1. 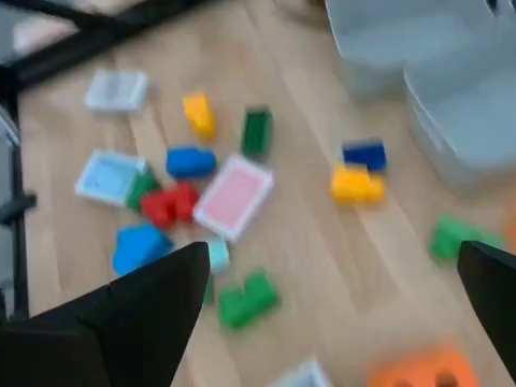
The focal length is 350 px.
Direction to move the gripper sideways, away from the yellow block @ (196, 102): right.
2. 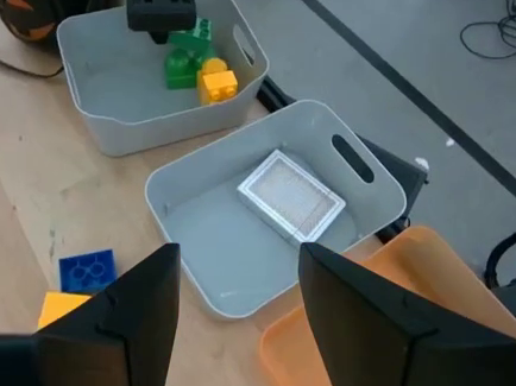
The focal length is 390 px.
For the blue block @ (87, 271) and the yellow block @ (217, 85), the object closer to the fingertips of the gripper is the blue block.
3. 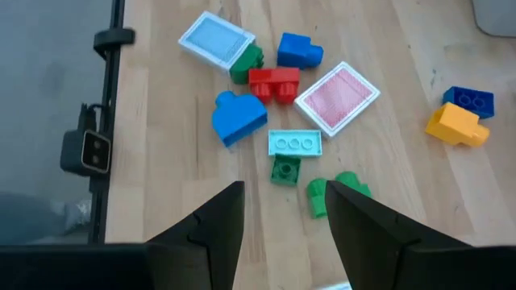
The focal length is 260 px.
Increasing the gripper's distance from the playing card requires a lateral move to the left.
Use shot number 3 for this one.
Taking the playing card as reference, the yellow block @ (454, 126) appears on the right side in the photo.
